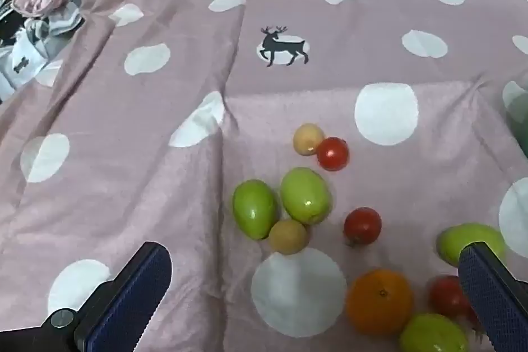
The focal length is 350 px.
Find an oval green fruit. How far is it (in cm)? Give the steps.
Pixel: (255, 207)
Edges: (245, 181), (264, 238)
Size in the image = sqrt((264 - 245)^2 + (238 - 181)^2) = 60 px
Physical size: about 4.6 cm
Distance from the camera = focal length * physical size / size in the image = 350 * 4.6 / 60 = 26.8 cm
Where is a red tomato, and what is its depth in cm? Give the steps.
Pixel: (333, 154)
Edges: (329, 137), (336, 170)
Size in the image = sqrt((336 - 329)^2 + (170 - 137)^2) = 34 px
Physical size: about 3.0 cm
Distance from the camera = focal length * physical size / size in the image = 350 * 3.0 / 34 = 30.9 cm
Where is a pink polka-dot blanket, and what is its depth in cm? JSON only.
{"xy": [398, 20], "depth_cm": 50.2}
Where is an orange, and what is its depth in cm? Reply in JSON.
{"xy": [379, 299], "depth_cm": 19.4}
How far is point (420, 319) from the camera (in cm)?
18.8
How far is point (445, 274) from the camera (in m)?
0.235
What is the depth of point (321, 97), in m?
0.337
